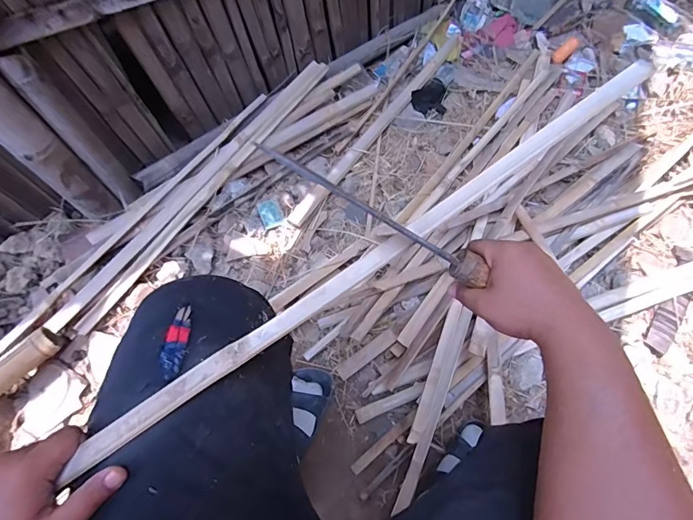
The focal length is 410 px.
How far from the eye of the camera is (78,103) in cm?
78.2

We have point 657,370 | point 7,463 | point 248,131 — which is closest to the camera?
point 7,463

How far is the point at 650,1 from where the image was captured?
1198mm

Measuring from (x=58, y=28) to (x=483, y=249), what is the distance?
77.1cm

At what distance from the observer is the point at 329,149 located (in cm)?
101.1

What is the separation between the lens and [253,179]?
0.976 meters

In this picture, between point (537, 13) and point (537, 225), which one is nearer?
point (537, 225)

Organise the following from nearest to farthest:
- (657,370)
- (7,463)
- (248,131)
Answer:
(7,463) → (657,370) → (248,131)

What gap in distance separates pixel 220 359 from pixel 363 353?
44.1 centimetres

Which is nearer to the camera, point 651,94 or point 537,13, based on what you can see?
point 651,94

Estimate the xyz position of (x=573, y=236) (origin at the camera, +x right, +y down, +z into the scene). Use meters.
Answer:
(0.476, -0.048, 0.828)

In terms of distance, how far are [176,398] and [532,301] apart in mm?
321

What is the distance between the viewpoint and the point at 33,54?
709 millimetres

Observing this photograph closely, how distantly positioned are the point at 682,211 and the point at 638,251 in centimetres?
16.2

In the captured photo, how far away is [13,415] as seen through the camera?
0.793 metres

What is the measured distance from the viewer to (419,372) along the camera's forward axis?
2.515 ft

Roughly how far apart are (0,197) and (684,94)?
162.6 cm

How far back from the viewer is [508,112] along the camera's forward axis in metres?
1.023

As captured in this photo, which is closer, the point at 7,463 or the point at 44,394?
the point at 7,463

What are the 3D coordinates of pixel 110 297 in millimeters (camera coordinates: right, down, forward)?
(-455, 74, 847)

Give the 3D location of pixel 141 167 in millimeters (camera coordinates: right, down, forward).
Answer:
(-442, -202, 943)

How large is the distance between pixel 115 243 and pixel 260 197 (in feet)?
0.988

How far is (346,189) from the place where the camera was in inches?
37.47
